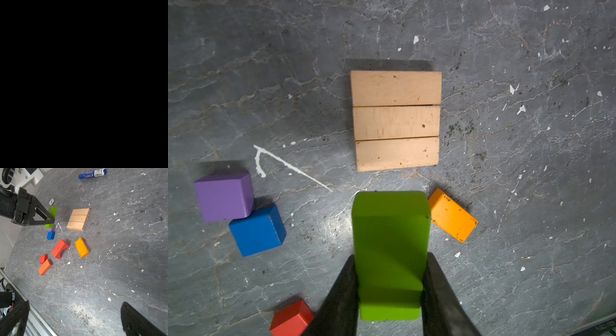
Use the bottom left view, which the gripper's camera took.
required lateral move for the yellow-orange block at (82, 248) - right
the small red cube at (43, 258) left or right of hand - left
the red arched block at (60, 248) L/R of the fingertips - left
the red arched block at (60, 248) along-axis distance ahead of gripper - 24 cm
